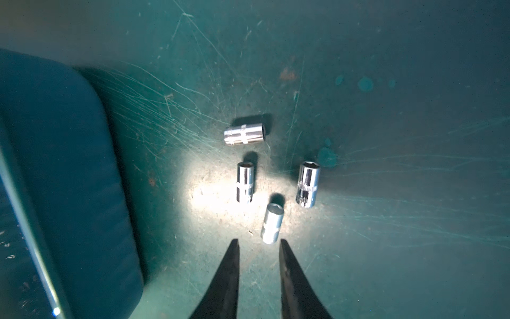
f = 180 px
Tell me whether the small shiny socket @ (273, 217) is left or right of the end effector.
right
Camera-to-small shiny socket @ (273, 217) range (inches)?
approx. 5 inches
